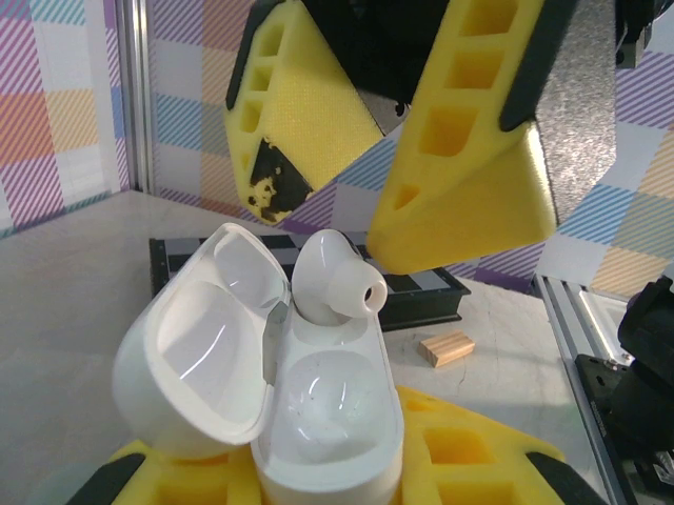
<question>Seen from the camera, does reaching the seated earbud located at column 338, row 288 from its right put the hand between the lid located at column 193, row 391 and the seated earbud located at column 338, row 288? Format: JSON</question>
<answer>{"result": "no"}</answer>
<question>With 12 o'clock as straight ahead, which is closer to the direction of the lid located at column 193, row 391 for a viewer in front of the camera looking back at it: 9 o'clock or 3 o'clock? Format: JSON</question>
<answer>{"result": "3 o'clock"}</answer>
